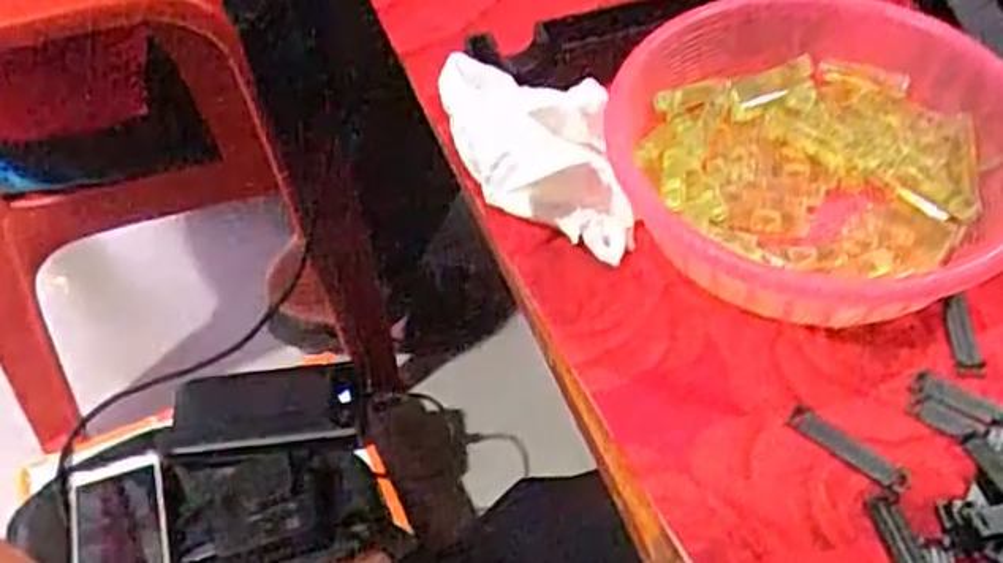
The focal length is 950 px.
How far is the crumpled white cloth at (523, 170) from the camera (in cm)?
40.0
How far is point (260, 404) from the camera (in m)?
0.758
